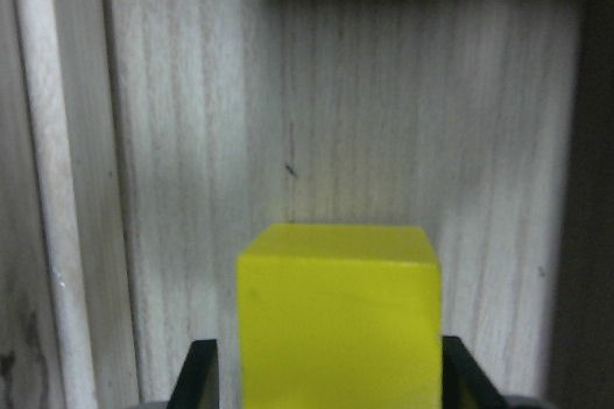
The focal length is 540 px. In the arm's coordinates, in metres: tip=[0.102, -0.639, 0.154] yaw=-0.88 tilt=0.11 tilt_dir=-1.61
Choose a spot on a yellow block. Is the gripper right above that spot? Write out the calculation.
Yellow block: pixel (340, 300)
Spot straight below the gripper: (324, 364)
Error right in the image: about 0.002 m
Error up in the image: about 0.029 m
Image right, in the arm's axes = (cos(yaw), sin(yaw)) = (cos(-0.88), sin(-0.88)) = (0.637, -0.771)
Image up, in the arm's axes = (-sin(yaw), cos(yaw)) = (0.771, 0.637)
Move = error right * image right + error up * image up = 0.002 * (0.637, -0.771) + 0.029 * (0.771, 0.637) = (0.024, 0.017) m
New position = tip + move = (0.102, -0.639) + (0.024, 0.017) = (0.126, -0.622) m
Length of the move = sqrt(0.024^2 + 0.017^2) = 0.029 m
Lined up (within 0.02 m)? 0.029 >= 0.02, so no
